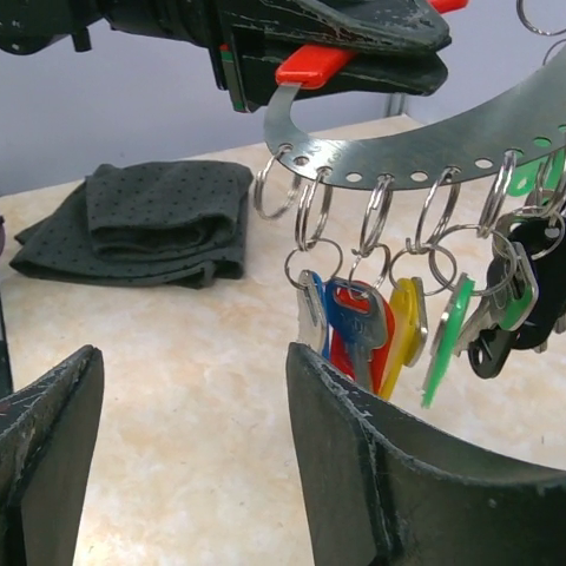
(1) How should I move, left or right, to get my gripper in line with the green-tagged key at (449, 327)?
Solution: right
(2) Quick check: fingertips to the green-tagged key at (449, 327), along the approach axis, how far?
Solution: 0.8 centimetres
